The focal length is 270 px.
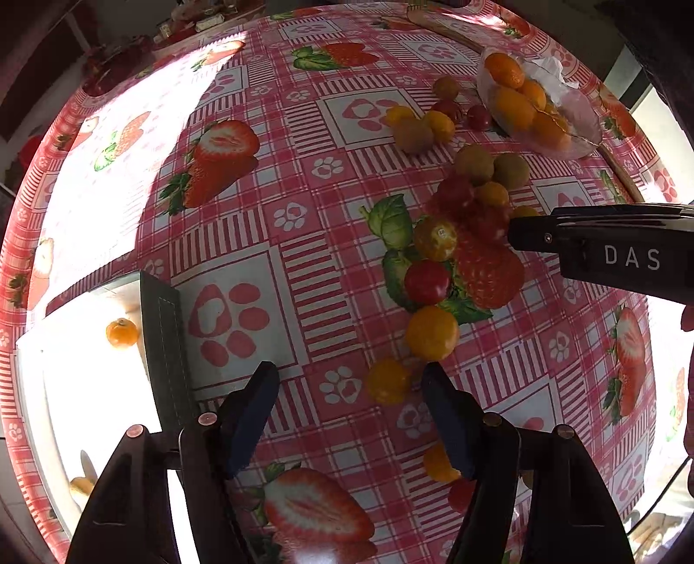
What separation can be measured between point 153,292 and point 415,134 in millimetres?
170

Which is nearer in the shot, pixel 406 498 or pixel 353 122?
pixel 406 498

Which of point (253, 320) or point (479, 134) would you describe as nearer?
point (253, 320)

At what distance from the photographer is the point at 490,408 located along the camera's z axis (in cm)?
11.6

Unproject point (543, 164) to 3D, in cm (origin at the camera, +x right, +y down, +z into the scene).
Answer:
(15.9, -10.8, 15.8)

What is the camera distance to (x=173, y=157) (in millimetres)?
161

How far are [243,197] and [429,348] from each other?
0.134m

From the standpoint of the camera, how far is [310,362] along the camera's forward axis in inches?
4.88

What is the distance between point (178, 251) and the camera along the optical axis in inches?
5.50

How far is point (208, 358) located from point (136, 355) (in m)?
0.054

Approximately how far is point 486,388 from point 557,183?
0.172 metres

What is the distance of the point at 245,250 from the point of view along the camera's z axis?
0.139 metres

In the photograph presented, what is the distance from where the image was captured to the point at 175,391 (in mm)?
101

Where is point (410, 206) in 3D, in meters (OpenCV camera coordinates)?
(0.034, -0.051, 0.144)

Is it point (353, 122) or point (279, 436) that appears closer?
point (279, 436)

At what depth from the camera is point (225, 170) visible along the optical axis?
153mm

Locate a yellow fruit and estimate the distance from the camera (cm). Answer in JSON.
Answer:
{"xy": [387, 381], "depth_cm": 10.8}

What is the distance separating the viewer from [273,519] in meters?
0.102
